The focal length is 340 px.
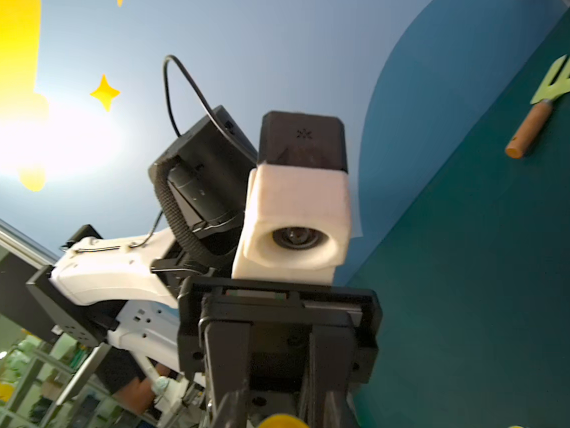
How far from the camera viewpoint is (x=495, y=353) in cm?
35.1

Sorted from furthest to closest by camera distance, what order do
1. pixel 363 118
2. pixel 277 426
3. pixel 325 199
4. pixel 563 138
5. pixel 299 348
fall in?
pixel 363 118 > pixel 563 138 > pixel 299 348 > pixel 325 199 > pixel 277 426

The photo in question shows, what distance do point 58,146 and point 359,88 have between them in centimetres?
61.2

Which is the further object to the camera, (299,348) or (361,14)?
(361,14)

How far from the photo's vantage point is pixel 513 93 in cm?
59.7

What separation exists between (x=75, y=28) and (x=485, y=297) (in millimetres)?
779

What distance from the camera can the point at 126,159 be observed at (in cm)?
67.8

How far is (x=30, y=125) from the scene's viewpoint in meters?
0.664

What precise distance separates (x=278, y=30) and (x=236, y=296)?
1.881 ft

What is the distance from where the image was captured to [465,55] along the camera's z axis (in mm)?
622

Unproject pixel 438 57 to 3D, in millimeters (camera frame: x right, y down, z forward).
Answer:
(275, -262, 624)

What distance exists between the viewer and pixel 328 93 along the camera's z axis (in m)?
0.643

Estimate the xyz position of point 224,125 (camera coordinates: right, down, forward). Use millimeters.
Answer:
(-38, -51, 208)

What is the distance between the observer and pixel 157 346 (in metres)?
0.391

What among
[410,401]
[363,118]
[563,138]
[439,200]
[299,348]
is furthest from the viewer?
[363,118]

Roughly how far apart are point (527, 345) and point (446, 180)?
34.3cm

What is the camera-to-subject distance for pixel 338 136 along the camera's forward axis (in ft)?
0.403

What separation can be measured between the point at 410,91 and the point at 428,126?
7.2 centimetres

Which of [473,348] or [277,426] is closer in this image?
[277,426]

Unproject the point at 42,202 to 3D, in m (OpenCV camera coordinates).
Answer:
(-0.524, -0.022, 0.705)

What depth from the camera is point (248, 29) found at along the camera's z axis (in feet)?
2.025

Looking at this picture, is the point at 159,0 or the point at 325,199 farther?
the point at 159,0

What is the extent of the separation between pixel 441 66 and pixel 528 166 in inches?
9.98
